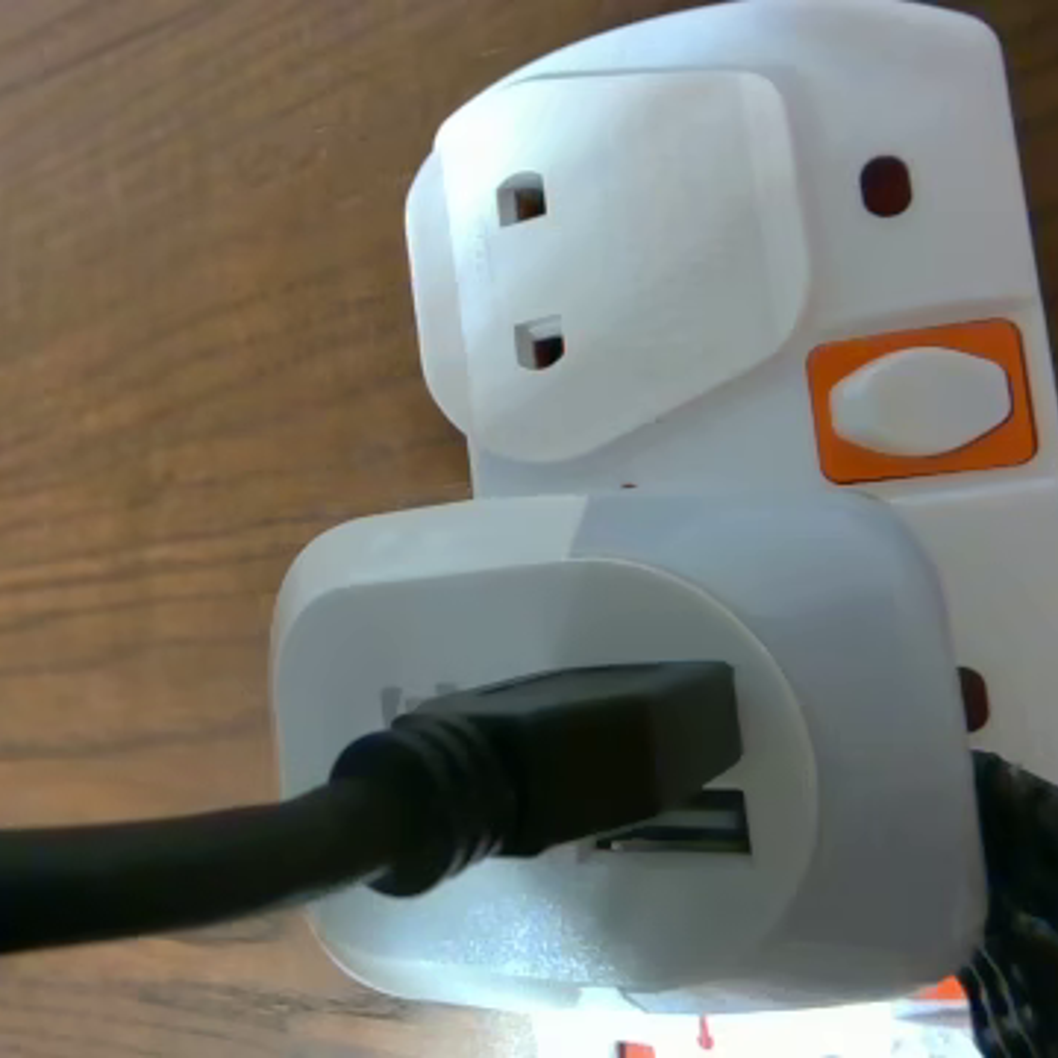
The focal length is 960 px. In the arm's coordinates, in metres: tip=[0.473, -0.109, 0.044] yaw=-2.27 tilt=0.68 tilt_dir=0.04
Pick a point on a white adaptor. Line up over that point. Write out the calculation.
White adaptor: pixel (724, 251)
Spot straight below the gripper: (409, 875)
Error right in the picture ≈ 0.028 m
Error up in the picture ≈ 0.065 m
Picture right, in the arm's axes = (cos(yaw), sin(yaw)) = (cos(-2.27), sin(-2.27)) = (-0.644, -0.765)
Picture up, in the arm's axes = (-sin(yaw), cos(yaw)) = (0.765, -0.644)
Move = error right × picture right + error up × picture up = 0.028 × (-0.644, -0.765) + 0.065 × (0.765, -0.644) = (0.032, -0.063) m
New position = tip + move = (0.473, -0.109) + (0.032, -0.063) = (0.505, -0.172) m
Length of the move = √(0.032² + (-0.063)²) = 0.071 m
Lined up already (within 0.02 m)? 0.071 ≥ 0.02, so no
